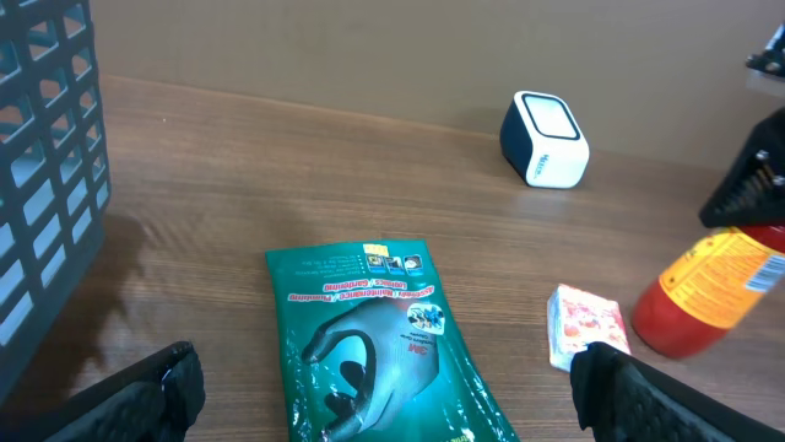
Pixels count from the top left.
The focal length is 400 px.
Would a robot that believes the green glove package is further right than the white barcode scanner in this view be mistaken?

yes

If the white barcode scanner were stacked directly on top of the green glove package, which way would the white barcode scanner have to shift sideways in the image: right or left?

left

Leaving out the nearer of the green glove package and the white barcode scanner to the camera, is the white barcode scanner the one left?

yes

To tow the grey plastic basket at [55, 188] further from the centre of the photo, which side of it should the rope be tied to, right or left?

left

